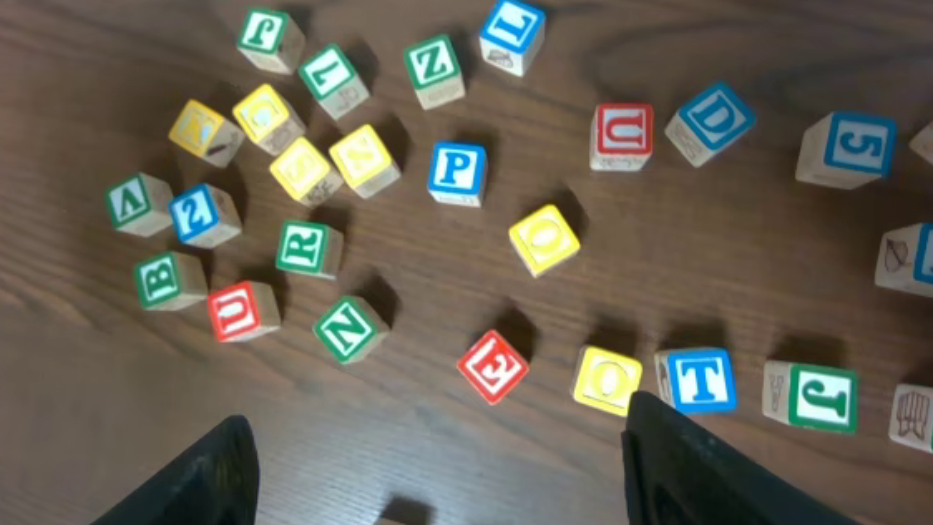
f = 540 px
Q: If the cube at (457, 165) tows the wooden block at (140, 196) behind it, which way is the pair heading in the image, left or right? Answer in JSON.
A: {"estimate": "right"}
Q: Splitting the picture with one vertical line so the wooden block at (140, 196) and the cube at (457, 165) land on different sides, which side gets the wooden block at (140, 196): left or right? Answer in JSON.
A: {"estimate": "left"}
